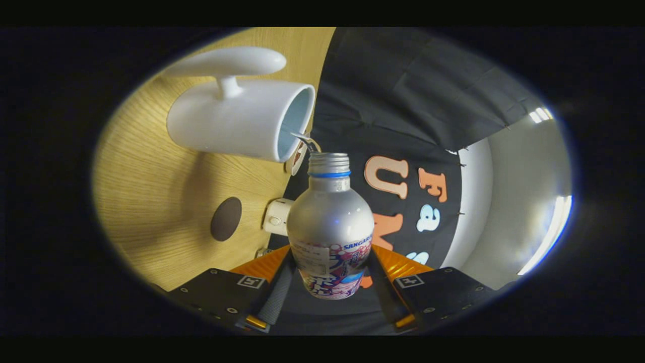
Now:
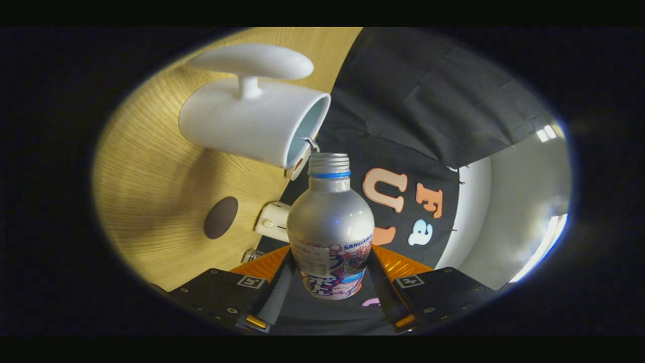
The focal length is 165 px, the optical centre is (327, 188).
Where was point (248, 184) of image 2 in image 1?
[249, 183]
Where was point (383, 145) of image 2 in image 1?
[379, 133]
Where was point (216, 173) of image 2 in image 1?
[215, 176]
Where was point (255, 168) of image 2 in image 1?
[253, 167]
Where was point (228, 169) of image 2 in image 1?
[225, 170]
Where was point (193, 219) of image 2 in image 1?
[198, 223]
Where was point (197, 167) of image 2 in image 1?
[195, 171]
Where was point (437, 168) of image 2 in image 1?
[436, 152]
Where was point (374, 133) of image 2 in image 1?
[369, 122]
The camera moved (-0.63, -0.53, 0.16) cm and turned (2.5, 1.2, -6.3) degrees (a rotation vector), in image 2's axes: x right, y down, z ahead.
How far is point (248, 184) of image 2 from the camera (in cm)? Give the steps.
In image 1: (249, 183)
Lens distortion: small
With the camera's turn undone = (249, 183) rotated by (-2.5, -1.2, 6.3) degrees = (245, 181)
Parallax in x = 245 - 248 = -3 px, too small to triangulate
Depth by eye ≈ 31.5 cm
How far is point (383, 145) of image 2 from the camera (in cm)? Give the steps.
In image 1: (379, 133)
Lens distortion: too large to triangulate
Depth by eye ≈ 90.9 cm
